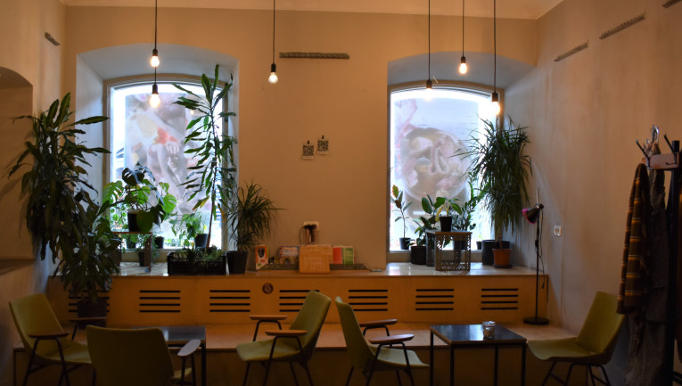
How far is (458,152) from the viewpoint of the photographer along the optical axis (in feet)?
24.2

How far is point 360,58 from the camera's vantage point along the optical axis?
6349mm

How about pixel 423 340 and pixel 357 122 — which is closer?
pixel 423 340

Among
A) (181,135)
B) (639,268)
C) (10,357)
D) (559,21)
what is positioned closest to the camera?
(639,268)

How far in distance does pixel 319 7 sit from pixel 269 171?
1904 mm

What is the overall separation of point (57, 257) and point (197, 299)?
1399 millimetres

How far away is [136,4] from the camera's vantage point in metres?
6.08

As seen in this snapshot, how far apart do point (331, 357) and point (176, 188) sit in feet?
10.3

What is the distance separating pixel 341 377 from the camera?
4996 mm

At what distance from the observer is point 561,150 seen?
19.3 feet

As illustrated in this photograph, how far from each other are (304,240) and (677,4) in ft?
13.1

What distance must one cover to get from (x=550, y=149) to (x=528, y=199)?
740 millimetres

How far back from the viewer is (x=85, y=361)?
424 centimetres

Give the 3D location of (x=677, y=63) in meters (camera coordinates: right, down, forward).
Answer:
(2.48, -0.95, 4.26)

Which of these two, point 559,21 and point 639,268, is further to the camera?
point 559,21

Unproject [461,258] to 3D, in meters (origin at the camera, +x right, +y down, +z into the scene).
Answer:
(1.45, 0.80, 6.91)

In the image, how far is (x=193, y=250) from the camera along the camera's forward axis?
5.87 meters

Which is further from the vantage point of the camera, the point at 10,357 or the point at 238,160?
the point at 238,160

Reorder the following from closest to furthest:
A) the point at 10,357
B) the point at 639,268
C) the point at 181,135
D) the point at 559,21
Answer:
the point at 639,268
the point at 10,357
the point at 559,21
the point at 181,135

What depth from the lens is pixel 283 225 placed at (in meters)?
6.28

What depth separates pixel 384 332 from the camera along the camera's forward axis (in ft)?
18.2

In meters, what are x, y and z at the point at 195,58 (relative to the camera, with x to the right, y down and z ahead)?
(-1.69, -1.56, 6.54)

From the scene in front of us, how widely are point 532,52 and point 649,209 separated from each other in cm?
299
